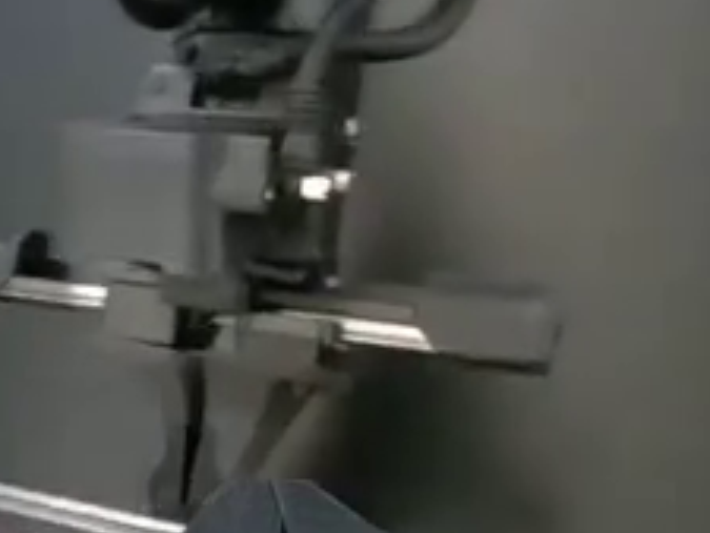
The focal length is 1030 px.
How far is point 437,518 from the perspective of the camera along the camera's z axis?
0.34 meters

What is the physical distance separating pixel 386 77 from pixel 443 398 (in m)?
0.15

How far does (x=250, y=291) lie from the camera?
0.28 meters

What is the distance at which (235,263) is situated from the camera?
0.27 metres

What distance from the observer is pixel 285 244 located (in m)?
0.28

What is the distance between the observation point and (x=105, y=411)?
38.7cm

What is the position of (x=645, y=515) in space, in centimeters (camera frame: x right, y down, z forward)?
(8.8, 7.8, 33.1)

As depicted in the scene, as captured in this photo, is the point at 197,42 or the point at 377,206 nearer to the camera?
the point at 197,42

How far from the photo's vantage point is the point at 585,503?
1.106 feet

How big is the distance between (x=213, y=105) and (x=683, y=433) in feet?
0.62

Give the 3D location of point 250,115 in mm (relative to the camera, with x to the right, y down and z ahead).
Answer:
(-26, -37, 255)

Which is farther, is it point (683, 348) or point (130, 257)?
point (683, 348)

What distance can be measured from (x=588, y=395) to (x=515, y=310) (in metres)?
0.11

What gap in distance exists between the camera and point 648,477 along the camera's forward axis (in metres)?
0.34

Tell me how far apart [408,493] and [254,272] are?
0.373ft

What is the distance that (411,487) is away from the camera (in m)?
0.35

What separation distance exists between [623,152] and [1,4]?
322mm

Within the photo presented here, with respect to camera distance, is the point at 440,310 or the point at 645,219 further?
the point at 645,219

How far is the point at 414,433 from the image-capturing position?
1.180ft

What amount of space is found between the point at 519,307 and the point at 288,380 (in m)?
0.07

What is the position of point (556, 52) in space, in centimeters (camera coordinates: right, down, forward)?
(7.7, -8.4, 43.5)
